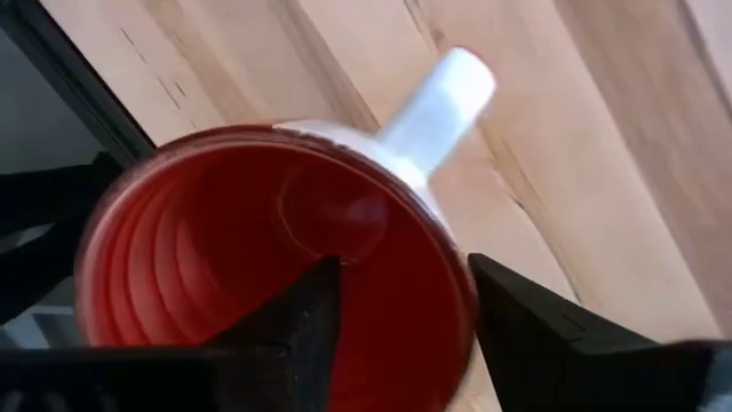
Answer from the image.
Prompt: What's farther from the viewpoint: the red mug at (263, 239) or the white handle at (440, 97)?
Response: The red mug.

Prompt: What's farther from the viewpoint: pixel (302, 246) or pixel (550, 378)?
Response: Pixel (302, 246).

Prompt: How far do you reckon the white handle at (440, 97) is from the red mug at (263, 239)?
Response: ~90 mm.

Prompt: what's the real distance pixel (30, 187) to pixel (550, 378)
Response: ~239 mm.

